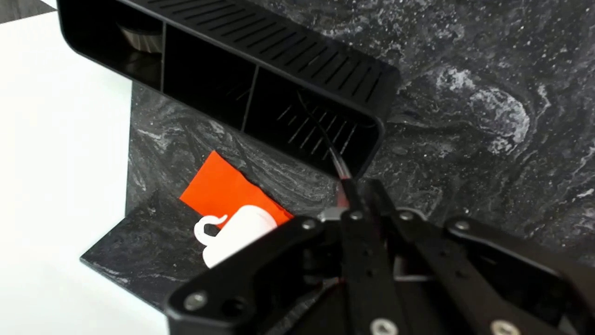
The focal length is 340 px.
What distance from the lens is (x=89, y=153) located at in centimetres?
56.6

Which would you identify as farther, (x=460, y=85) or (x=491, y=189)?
(x=491, y=189)

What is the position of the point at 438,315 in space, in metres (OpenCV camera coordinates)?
(0.034, 0.036, 0.084)

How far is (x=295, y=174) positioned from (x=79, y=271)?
1.375ft

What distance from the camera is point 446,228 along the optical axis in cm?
12.2

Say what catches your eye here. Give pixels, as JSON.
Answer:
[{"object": "slim metal fork", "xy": [337, 157]}]

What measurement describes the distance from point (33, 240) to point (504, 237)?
68.2 cm

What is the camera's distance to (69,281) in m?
0.55

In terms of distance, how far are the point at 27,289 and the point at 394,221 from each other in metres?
0.62

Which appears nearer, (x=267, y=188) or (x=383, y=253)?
(x=383, y=253)

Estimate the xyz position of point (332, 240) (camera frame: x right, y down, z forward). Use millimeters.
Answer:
(12, 26, 122)

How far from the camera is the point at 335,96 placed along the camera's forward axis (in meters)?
0.22

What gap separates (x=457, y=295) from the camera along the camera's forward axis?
0.08 m

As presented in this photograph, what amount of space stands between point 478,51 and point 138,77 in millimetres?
273

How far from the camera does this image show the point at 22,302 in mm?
506

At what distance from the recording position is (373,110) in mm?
220

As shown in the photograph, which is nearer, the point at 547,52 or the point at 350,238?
the point at 350,238

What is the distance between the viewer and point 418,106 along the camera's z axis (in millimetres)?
315
